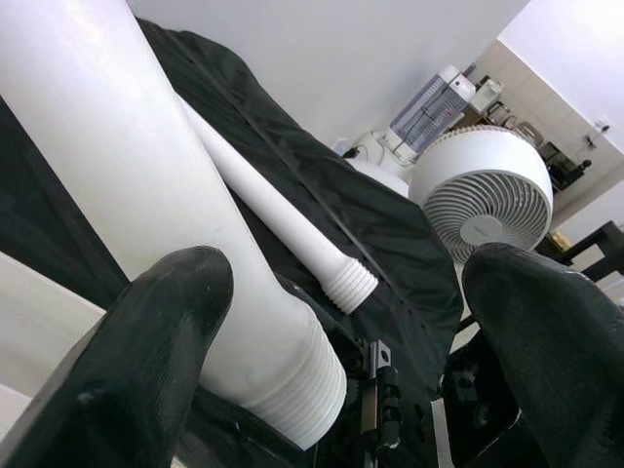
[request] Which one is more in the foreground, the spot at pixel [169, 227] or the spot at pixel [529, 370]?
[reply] the spot at pixel [529, 370]
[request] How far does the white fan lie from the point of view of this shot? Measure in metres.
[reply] 0.682 metres
